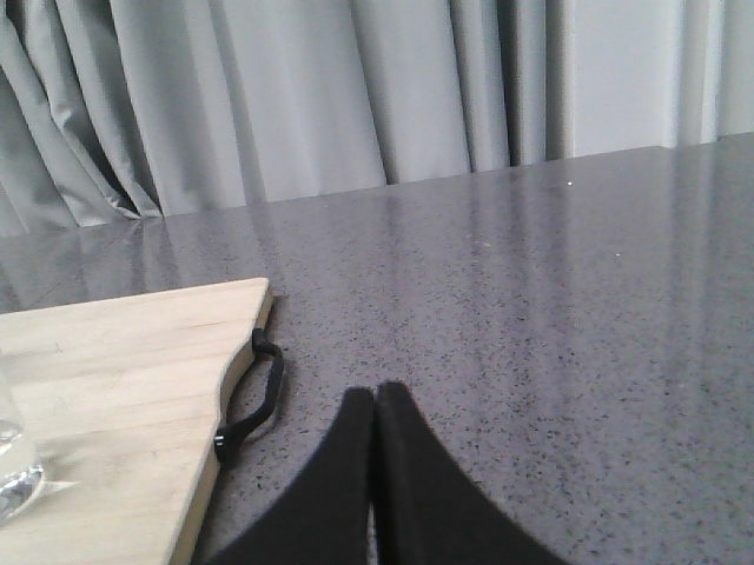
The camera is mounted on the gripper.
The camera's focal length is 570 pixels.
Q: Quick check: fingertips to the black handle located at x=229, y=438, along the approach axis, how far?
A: 12.0 centimetres.
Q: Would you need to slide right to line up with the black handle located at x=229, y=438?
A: No.
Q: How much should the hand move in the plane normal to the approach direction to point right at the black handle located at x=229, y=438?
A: Left by 6.7 centimetres / down by 9.2 centimetres.
